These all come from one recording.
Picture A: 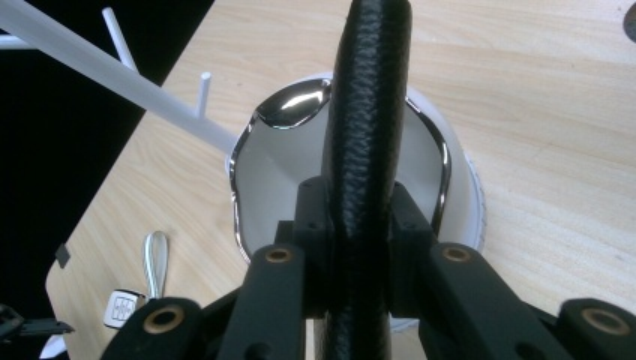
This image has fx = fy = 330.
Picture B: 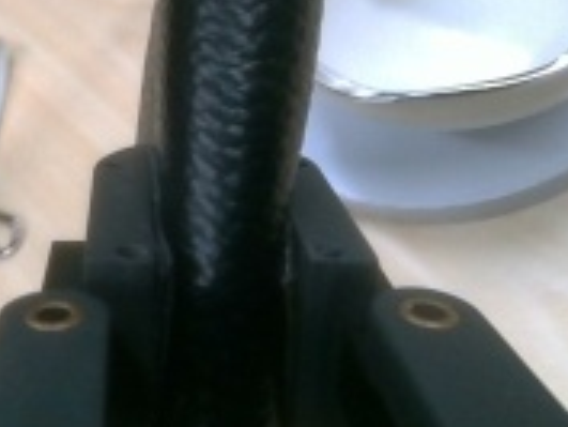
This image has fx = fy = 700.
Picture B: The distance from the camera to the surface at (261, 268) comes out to 84 millimeters.
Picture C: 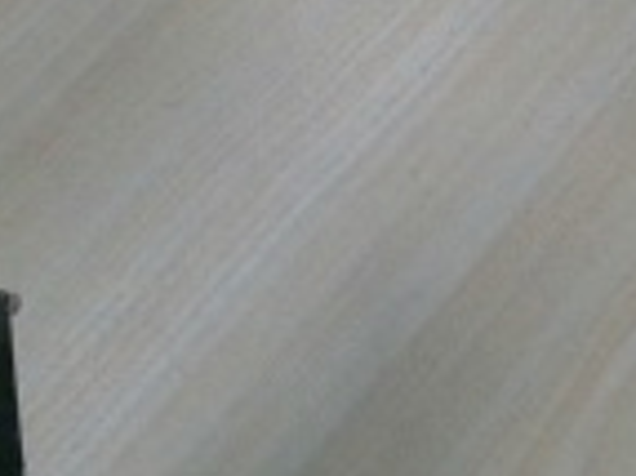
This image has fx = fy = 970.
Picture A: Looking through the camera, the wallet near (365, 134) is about 81 millimeters away.
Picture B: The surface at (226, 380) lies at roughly 83 millimeters from the camera.
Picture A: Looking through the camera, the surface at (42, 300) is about 566 millimeters away.
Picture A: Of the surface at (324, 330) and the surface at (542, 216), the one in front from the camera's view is the surface at (324, 330).
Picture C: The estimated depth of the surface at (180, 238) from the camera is 174 millimeters.
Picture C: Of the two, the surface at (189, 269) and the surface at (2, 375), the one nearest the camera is the surface at (2, 375).
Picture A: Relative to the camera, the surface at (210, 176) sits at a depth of 376 millimeters.
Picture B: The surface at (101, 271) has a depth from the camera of 75 millimeters.
